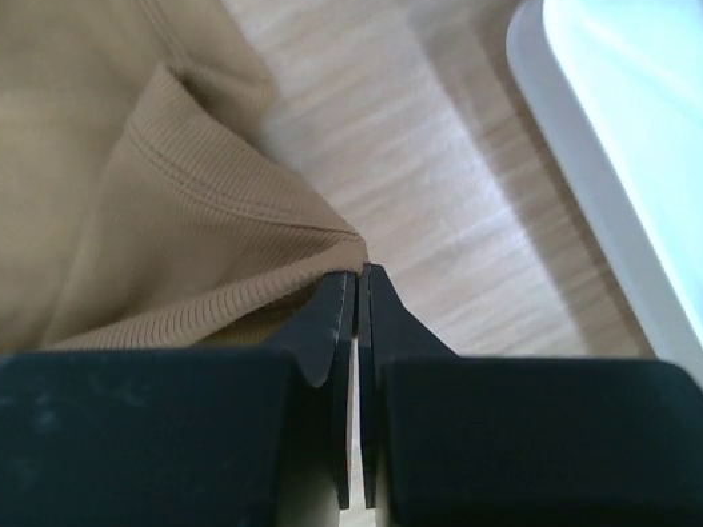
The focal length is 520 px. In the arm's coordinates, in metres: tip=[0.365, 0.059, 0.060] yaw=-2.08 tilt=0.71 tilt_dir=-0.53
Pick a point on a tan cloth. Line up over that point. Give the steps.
Tan cloth: pixel (115, 215)
Spot straight below the gripper: (357, 248)
Error right in the image ≈ -0.088 m
Error up in the image ≈ 0.010 m
Image right, in the arm's axes = (cos(yaw), sin(yaw)) = (cos(-2.08), sin(-2.08)) = (-0.487, -0.873)
Image up, in the arm's axes = (-sin(yaw), cos(yaw)) = (0.873, -0.487)
Move = error right × image right + error up × image up = -0.088 × (-0.487, -0.873) + 0.010 × (0.873, -0.487) = (0.052, 0.072) m
New position = tip + move = (0.365, 0.059) + (0.052, 0.072) = (0.417, 0.131) m
Length of the move = √(0.052² + 0.072²) = 0.089 m
Lined up before moving (within 0.02 m)? 0.089 ≥ 0.02, so no
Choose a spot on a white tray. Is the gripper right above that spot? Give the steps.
White tray: pixel (663, 118)
Spot straight below the gripper: (357, 248)
Error right in the image ≈ 0.097 m
Error up in the image ≈ 0.046 m
Image right, in the arm's axes = (cos(yaw), sin(yaw)) = (cos(-2.08), sin(-2.08)) = (-0.487, -0.873)
Image up, in the arm's axes = (-sin(yaw), cos(yaw)) = (0.873, -0.487)
Move = error right × image right + error up × image up = 0.097 × (-0.487, -0.873) + 0.046 × (0.873, -0.487) = (-0.007, -0.107) m
New position = tip + move = (0.365, 0.059) + (-0.007, -0.107) = (0.358, -0.048) m
Length of the move = √((-0.007)² + (-0.107)²) = 0.107 m
Lined up (within 0.02 m)? 0.107 ≥ 0.02, so no
